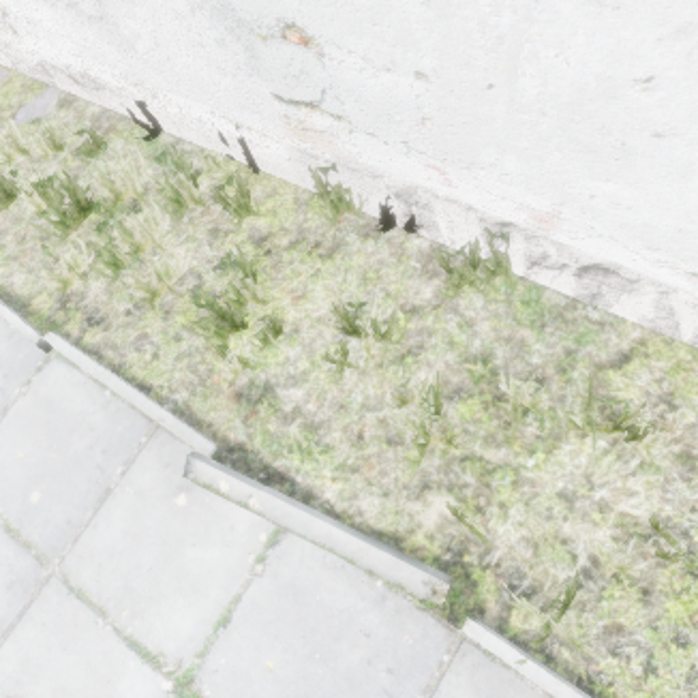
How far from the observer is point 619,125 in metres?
2.62

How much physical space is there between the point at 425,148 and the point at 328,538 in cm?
200

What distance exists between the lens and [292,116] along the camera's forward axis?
3814 mm

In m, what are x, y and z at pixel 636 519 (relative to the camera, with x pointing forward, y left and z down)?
(3.42, -1.31, 0.78)

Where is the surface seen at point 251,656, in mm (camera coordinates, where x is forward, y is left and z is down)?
(3452, 502, 1510)

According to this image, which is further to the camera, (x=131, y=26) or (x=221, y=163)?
(x=221, y=163)

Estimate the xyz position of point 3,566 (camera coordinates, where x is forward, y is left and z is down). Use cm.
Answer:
(386, 203, 126)

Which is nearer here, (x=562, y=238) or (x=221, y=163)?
(x=562, y=238)

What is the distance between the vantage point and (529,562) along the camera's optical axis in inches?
135

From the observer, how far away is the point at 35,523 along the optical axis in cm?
393

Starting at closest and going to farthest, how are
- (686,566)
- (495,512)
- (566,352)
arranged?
1. (686,566)
2. (495,512)
3. (566,352)

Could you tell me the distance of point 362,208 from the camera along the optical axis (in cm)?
434

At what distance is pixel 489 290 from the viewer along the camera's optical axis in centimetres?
401

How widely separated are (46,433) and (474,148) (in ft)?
9.94

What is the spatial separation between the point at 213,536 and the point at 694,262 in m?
2.68

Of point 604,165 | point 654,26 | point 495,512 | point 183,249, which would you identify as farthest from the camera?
point 183,249

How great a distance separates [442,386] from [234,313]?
1270 mm

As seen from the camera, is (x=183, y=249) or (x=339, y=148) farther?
(x=183, y=249)

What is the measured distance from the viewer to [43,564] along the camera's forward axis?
3.82m

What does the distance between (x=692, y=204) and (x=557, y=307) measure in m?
1.17

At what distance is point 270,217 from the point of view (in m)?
4.50

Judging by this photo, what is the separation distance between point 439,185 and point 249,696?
272 cm

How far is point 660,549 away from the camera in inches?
126
